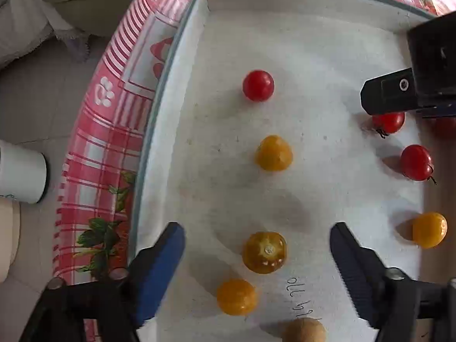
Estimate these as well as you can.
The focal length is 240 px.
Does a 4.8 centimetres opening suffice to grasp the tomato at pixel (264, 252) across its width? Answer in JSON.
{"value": true}
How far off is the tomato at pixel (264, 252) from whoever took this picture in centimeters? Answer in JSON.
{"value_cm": 11.6}
